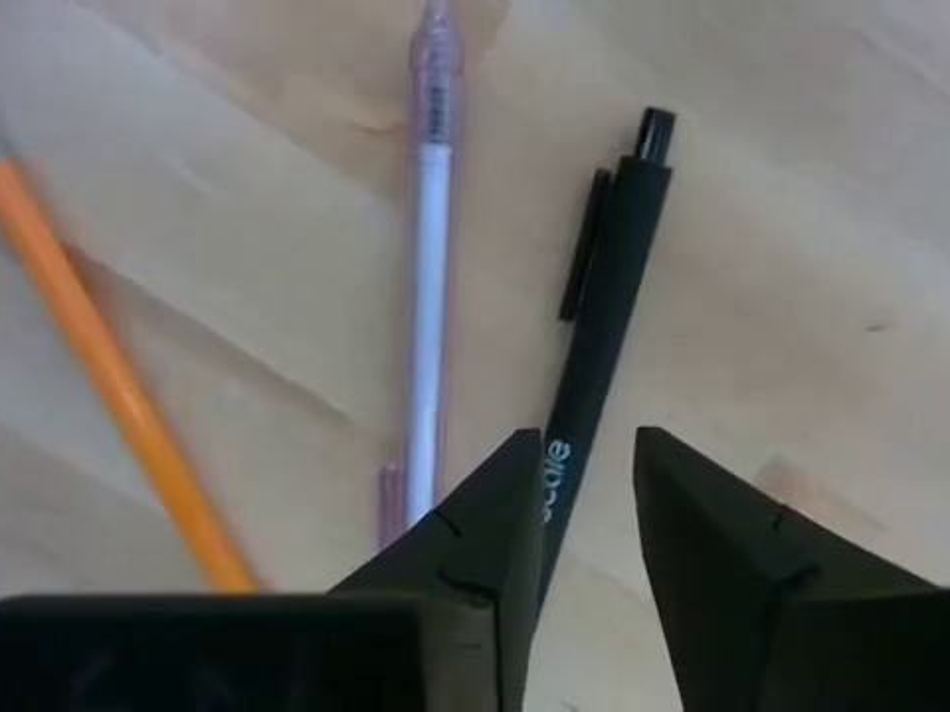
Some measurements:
1. Lateral shift needed to align the end effector with the purple pen seen at 436,60 (cm)?
left by 3.2
2. Lateral shift needed to align the end effector with the black pen seen at 626,198 (cm)?
right by 0.4
3. Lateral shift needed to align the end effector with the orange pencil seen at 4,190 (cm)?
left by 13.6
4. What advance is still needed to bring the fingertips level with the black pen seen at 626,198 (cm)? Number only.
2.7
